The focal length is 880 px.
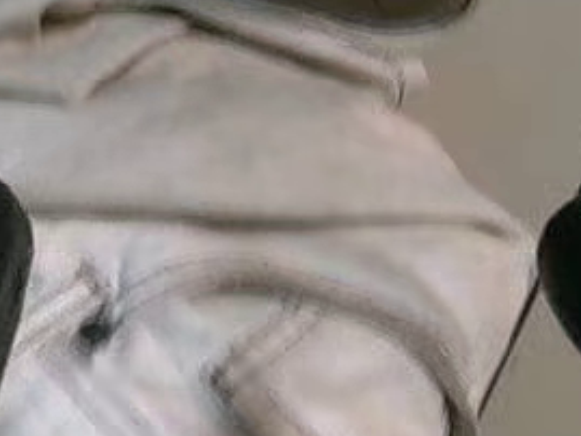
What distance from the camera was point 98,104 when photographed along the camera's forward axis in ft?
0.75

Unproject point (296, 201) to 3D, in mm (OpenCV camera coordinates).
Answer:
(1, -4, 232)

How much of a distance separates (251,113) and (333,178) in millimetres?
29

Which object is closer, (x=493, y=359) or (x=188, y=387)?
(x=188, y=387)

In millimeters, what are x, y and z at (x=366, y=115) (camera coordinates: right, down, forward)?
(22, -31, 260)

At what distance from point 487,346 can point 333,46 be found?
99 millimetres

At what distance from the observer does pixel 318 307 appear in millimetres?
225

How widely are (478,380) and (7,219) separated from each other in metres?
0.17

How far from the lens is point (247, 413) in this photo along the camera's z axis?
0.21 m

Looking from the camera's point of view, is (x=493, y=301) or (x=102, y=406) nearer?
(x=102, y=406)

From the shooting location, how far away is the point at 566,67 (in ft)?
1.44

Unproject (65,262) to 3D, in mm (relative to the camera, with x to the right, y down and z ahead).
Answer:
(-54, 11, 209)

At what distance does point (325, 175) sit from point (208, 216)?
3.6 centimetres

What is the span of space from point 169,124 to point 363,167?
5.6 centimetres

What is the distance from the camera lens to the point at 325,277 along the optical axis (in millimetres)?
226

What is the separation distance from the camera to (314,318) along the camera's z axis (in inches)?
8.79

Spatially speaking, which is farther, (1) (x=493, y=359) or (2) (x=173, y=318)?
(1) (x=493, y=359)

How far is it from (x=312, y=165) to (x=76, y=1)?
0.08m

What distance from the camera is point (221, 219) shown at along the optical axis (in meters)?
0.23

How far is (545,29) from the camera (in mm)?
433

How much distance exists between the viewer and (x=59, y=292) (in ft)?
0.67
